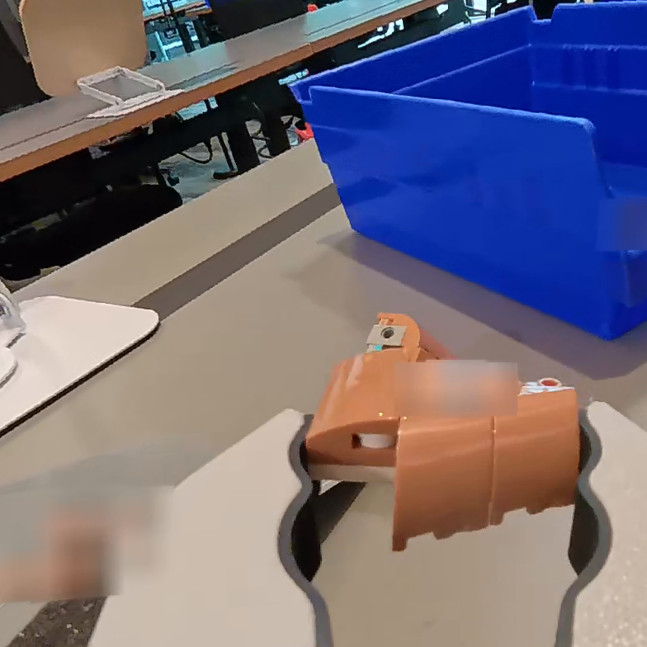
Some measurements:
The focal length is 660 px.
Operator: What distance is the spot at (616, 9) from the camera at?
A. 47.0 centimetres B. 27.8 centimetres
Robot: A. 47.0 centimetres
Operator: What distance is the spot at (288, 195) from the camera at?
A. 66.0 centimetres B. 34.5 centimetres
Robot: A. 66.0 centimetres
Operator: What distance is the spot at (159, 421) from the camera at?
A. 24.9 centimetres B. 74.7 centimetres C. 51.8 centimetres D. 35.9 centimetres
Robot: D. 35.9 centimetres
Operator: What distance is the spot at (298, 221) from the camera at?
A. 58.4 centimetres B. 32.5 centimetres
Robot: A. 58.4 centimetres
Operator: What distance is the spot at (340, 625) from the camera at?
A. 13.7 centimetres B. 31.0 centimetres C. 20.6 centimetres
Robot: C. 20.6 centimetres
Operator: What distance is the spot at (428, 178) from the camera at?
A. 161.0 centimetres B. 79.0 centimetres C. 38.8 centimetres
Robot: C. 38.8 centimetres
